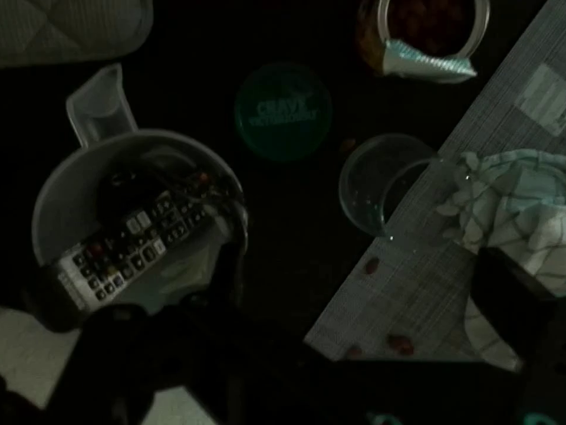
Tell me the distance between the green lid at x=283, y=113 and the point at x=479, y=173. I need it in millimeters. Just the number. It may not be in the frame, in which case answer 'unknown'. Answer: 193
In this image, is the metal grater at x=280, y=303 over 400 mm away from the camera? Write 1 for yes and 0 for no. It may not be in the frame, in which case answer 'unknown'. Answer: unknown
Report the depth value at the cup at x=62, y=201. I need it in millimeters. Just the number. It may not be in the frame, in which case answer 'unknown'. Answer: 270
From the viewpoint of this shot, is the point at x=61, y=317 under 370 mm away? Write 1 for yes and 0 for no. Answer: 1
